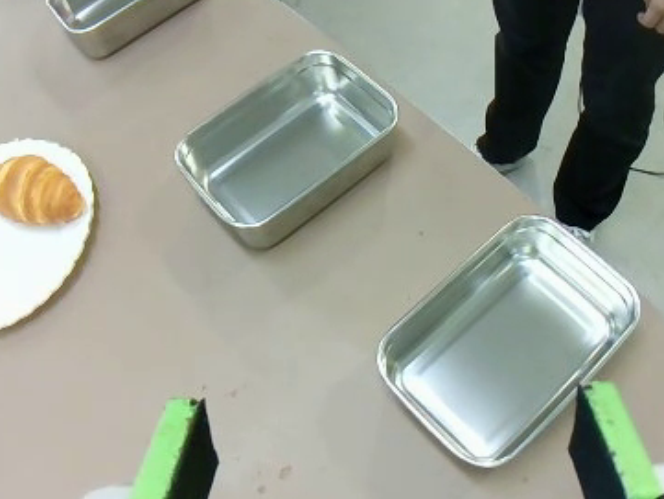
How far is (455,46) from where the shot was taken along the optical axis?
1.884 m

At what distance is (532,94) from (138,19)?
0.934 m

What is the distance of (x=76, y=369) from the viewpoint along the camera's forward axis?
55.1 cm

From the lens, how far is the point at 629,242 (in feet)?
4.915

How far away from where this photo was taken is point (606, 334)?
498 mm

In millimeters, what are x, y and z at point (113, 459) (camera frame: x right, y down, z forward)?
(-181, 173, 510)

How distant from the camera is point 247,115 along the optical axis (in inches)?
24.17

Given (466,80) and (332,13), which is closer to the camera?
(466,80)

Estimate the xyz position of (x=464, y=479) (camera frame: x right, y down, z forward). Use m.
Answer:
(0.098, 0.173, 0.472)

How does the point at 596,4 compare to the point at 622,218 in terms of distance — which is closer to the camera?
the point at 596,4

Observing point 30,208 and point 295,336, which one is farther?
point 30,208

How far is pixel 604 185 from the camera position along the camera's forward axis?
1321mm

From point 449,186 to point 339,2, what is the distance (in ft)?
5.336

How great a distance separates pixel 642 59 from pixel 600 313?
0.662 meters

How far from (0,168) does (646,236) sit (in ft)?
4.640

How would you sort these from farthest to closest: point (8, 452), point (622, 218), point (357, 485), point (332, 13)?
point (332, 13) > point (622, 218) > point (8, 452) > point (357, 485)

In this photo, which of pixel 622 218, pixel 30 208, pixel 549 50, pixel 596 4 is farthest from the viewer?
pixel 622 218

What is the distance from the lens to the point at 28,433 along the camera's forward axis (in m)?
0.527

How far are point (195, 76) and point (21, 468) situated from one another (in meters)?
0.436

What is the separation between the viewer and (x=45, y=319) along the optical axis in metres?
0.577

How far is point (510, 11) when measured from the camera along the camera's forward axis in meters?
1.163

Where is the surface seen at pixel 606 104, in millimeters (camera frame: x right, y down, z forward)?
(490, -258, 1099)

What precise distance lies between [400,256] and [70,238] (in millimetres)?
309
